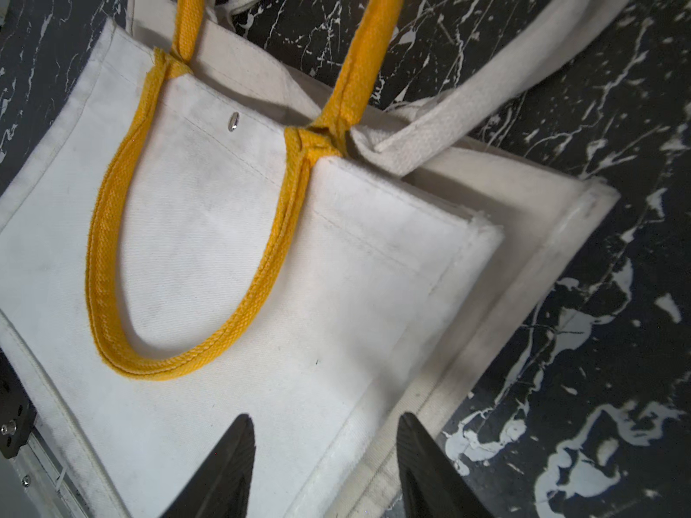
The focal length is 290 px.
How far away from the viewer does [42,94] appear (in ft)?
1.021

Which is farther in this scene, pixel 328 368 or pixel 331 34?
pixel 331 34

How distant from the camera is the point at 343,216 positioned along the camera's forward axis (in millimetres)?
128

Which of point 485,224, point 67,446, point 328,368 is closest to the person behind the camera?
point 485,224

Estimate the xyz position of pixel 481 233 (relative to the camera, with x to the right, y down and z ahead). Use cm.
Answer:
(5.1, -0.9, 11.3)

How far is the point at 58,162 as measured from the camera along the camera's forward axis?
20.9 centimetres

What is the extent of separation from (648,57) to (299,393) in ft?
0.702

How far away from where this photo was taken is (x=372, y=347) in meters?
0.128

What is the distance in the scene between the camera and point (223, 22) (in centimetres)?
21.1

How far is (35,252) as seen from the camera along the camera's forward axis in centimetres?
20.6

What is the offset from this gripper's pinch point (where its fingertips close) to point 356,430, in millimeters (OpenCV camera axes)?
(10, 18, 33)

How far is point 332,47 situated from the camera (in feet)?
0.626

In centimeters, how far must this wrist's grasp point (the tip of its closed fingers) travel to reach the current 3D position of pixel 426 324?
5.4

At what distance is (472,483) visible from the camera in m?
0.075

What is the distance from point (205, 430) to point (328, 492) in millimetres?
71

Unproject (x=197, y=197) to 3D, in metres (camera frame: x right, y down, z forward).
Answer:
(-0.091, -0.035, 0.172)

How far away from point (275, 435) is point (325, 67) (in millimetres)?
205

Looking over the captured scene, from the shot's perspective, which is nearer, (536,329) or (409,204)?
(409,204)

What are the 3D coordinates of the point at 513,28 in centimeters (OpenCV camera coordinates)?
(8.8, -11.3, 16.0)

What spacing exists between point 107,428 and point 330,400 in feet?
0.497

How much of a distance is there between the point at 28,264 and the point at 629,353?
378 mm

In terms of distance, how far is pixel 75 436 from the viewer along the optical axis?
17.4cm

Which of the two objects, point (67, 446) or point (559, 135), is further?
point (67, 446)

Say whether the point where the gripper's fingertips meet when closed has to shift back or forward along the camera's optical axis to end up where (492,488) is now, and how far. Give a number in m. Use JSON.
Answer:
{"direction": "back", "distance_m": 0.030}

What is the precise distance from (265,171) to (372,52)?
7.2 cm

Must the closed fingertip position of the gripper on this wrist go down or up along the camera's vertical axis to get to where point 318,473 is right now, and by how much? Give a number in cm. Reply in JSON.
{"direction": "down", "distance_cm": 3.8}

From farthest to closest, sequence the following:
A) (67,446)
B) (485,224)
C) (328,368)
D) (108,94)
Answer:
(108,94), (67,446), (328,368), (485,224)
